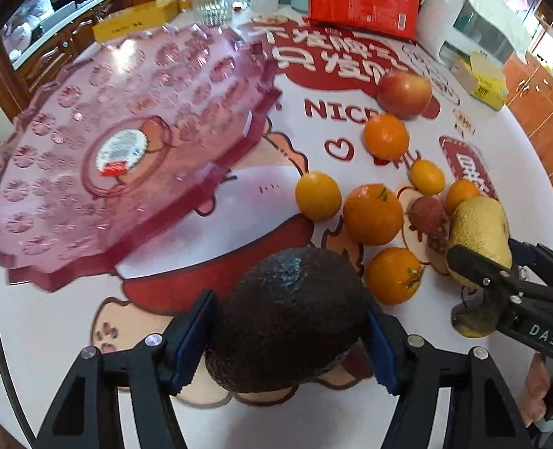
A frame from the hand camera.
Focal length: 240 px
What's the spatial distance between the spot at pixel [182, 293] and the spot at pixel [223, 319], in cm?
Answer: 6.5 centimeters
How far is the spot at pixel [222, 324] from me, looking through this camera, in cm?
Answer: 9.5 centimeters
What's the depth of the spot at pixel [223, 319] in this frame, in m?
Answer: 0.096 meters
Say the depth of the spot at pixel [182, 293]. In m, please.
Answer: 0.147 meters
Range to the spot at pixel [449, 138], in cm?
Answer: 25.4 centimeters
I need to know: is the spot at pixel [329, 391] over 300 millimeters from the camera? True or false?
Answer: false
